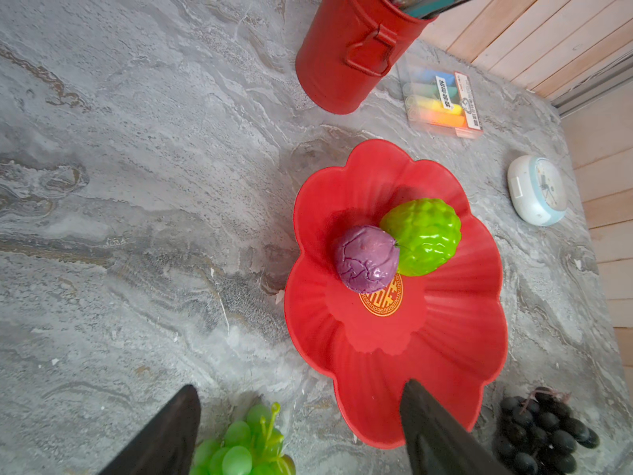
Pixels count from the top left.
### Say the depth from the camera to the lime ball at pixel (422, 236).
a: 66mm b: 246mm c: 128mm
b

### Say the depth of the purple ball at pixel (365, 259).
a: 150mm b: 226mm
b

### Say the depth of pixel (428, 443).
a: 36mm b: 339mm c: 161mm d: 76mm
d

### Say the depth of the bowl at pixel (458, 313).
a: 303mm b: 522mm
a

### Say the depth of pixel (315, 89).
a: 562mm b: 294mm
b

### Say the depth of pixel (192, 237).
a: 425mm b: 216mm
b

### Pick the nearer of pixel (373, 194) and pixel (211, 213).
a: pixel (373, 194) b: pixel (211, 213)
b

